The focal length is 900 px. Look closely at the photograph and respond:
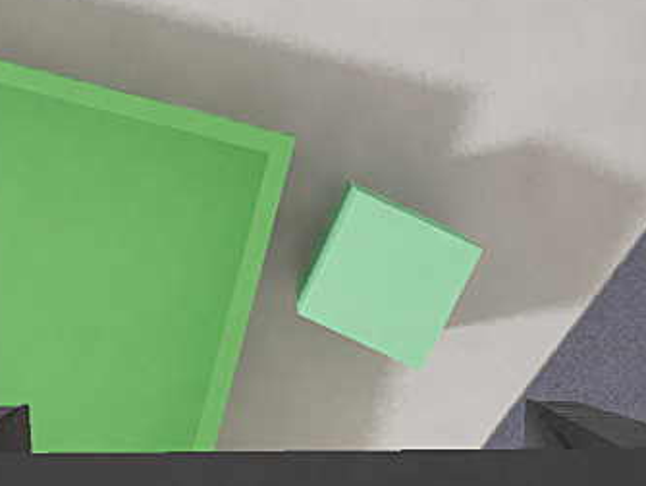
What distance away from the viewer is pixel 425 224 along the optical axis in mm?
315

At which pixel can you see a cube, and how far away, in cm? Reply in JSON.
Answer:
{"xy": [384, 274], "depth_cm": 31.7}

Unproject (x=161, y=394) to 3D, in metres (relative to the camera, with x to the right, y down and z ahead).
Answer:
(-0.066, 0.062, 0.366)

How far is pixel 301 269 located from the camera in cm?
36.4

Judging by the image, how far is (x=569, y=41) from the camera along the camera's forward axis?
1.167 ft

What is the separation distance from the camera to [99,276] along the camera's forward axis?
358mm

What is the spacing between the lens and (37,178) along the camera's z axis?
351 millimetres

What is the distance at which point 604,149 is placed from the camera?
363mm

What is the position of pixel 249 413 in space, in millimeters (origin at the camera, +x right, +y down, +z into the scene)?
(-30, 70, 372)

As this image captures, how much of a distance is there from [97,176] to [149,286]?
4.9cm

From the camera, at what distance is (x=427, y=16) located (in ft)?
1.154

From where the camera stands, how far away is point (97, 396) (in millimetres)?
365
